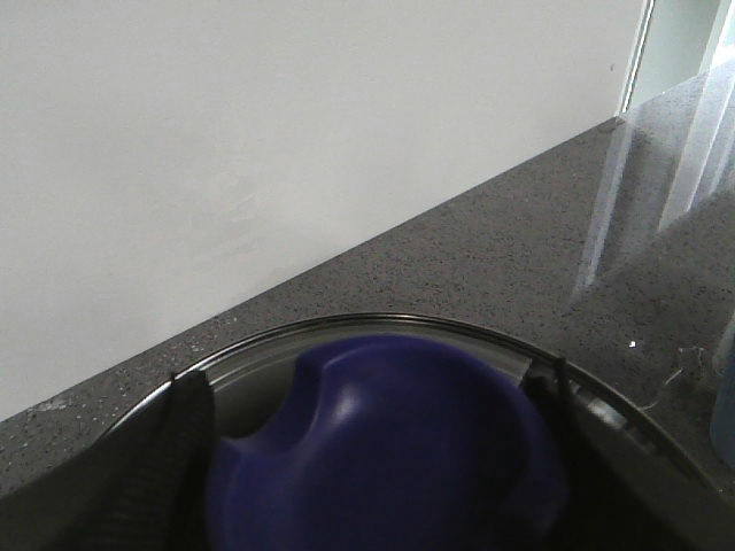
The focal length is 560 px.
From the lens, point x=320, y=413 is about 9.6 cm away.
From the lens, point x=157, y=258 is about 36.5 cm away.
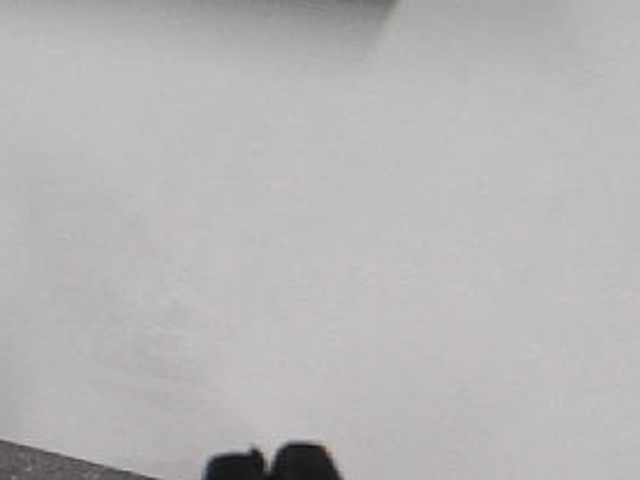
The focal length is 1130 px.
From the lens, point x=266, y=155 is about 55.2 cm away.
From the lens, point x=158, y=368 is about 58.8 cm away.
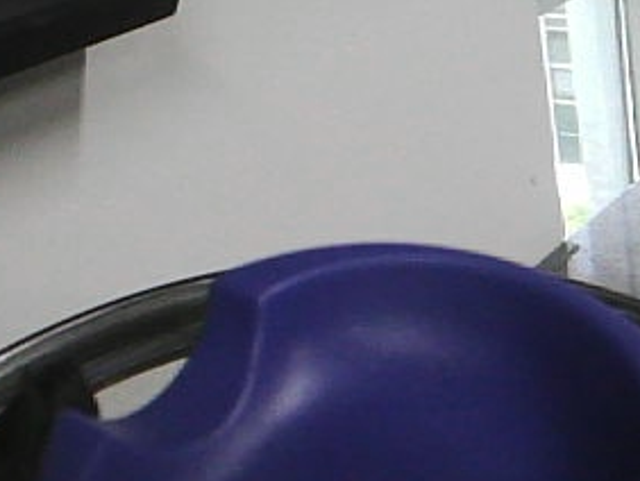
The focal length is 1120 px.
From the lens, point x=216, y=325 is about 10.8 cm away.
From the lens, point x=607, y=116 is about 177.1 cm away.
